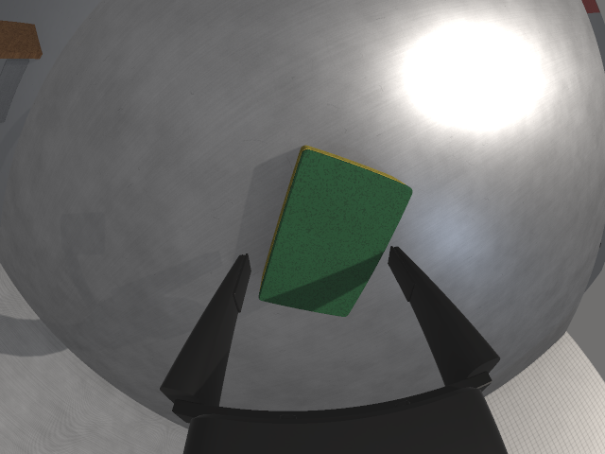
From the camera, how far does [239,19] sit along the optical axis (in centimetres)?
10.6

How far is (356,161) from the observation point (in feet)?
0.495

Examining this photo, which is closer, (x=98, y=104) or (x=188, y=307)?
(x=98, y=104)

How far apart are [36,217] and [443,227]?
1.444 feet

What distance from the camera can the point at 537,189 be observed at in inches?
6.33

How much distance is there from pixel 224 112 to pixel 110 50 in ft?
0.393

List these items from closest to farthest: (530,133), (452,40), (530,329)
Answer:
(452,40), (530,133), (530,329)

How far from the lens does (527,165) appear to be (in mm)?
150

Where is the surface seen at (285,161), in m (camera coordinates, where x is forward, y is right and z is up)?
(0.150, -0.011, 0.043)

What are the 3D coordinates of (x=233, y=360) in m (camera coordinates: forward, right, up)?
(0.243, -0.083, -0.160)

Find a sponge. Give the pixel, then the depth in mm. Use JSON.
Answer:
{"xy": [331, 233], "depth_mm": 139}

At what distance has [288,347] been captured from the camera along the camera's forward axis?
0.231 metres

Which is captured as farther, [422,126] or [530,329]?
[530,329]

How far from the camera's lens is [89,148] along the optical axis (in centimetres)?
13.2

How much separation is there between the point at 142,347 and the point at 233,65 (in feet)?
1.108

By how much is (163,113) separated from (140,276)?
0.151 m

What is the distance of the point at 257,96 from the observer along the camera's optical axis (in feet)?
0.428

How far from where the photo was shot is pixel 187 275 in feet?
0.612
